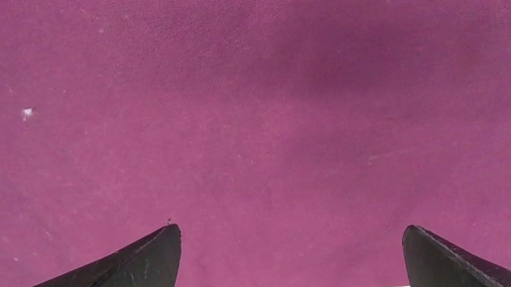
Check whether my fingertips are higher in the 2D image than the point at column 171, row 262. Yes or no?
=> yes
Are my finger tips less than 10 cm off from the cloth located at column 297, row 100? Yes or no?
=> yes
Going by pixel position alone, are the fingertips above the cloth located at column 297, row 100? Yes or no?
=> no
